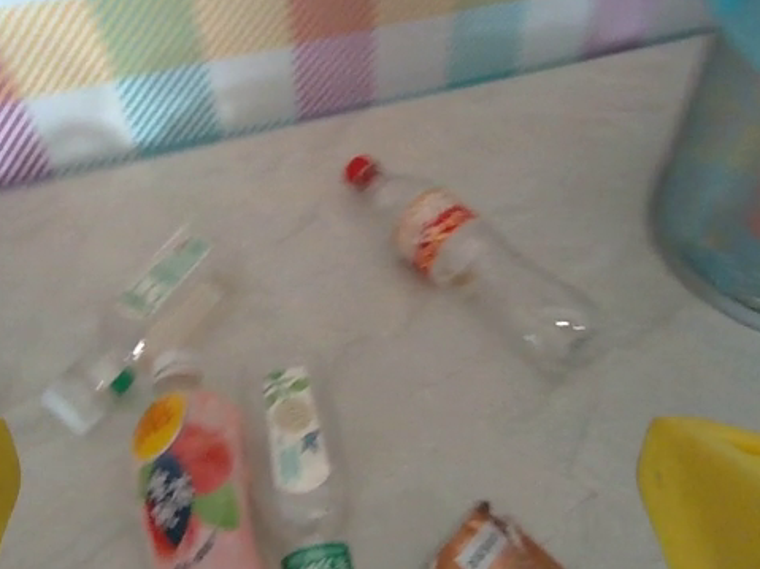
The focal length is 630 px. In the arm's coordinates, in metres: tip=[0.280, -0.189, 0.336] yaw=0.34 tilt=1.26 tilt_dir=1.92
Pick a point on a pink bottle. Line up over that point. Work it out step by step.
Pink bottle: at (186, 493)
Going straight down, the gripper lands: below the image
Gap right in the image ≈ -0.080 m
Gap up in the image ≈ 0.096 m
Image right, in the arm's axes = (cos(yaw), sin(yaw)) = (cos(0.34), sin(0.34)) = (0.943, 0.333)
Image up, in the arm's axes = (-sin(yaw), cos(yaw)) = (-0.333, 0.943)
Move = gap right · image right + gap up · image up = -0.080 · (0.943, 0.333) + 0.096 · (-0.333, 0.943) = (-0.107, 0.064) m
Target = tip + move = (0.280, -0.189) + (-0.107, 0.064) = (0.173, -0.125) m
Length of the move = √((-0.107)² + 0.064²) = 0.125 m
Lined up before the move (within 0.02 m)? 0.125 ≥ 0.02, so no
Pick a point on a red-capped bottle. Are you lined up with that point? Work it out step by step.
Red-capped bottle: at (440, 229)
Going straight down, the gripper lands: below the image
Gap right in the image ≈ 0.084 m
Gap up in the image ≈ 0.288 m
Image right, in the arm's axes = (cos(yaw), sin(yaw)) = (cos(0.34), sin(0.34)) = (0.943, 0.333)
Image up, in the arm's axes = (-sin(yaw), cos(yaw)) = (-0.333, 0.943)
Move = gap right · image right + gap up · image up = 0.084 · (0.943, 0.333) + 0.288 · (-0.333, 0.943) = (-0.017, 0.300) m
Target = tip + move = (0.280, -0.189) + (-0.017, 0.300) = (0.263, 0.111) m
Length of the move = √((-0.017)² + 0.300²) = 0.300 m
Lined up (within 0.02 m)? 0.300 ≥ 0.02, so no
